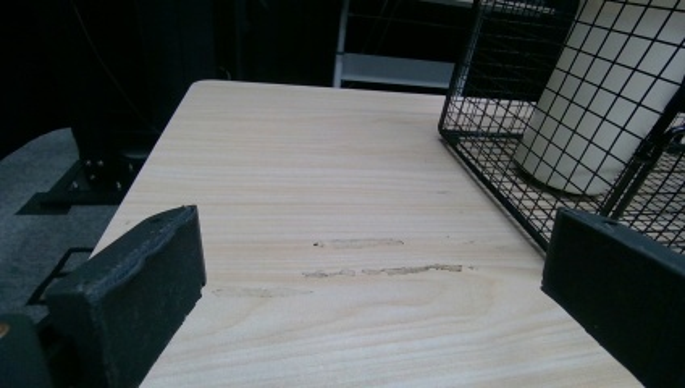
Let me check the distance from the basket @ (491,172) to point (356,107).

Approximately 7.4 in

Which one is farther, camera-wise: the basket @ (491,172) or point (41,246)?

Point (41,246)

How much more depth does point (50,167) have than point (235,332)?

Approximately 49.1 in

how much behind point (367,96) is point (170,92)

Approximately 32.8 in

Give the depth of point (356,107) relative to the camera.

Approximately 17.1 in

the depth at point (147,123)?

Approximately 54.4 in

